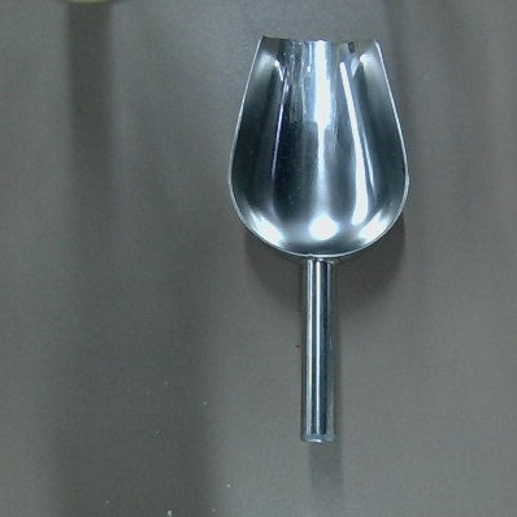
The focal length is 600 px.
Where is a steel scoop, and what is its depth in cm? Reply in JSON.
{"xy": [317, 170], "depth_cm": 33.5}
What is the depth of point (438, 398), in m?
0.356
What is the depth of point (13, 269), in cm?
35.1
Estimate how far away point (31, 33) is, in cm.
36.0
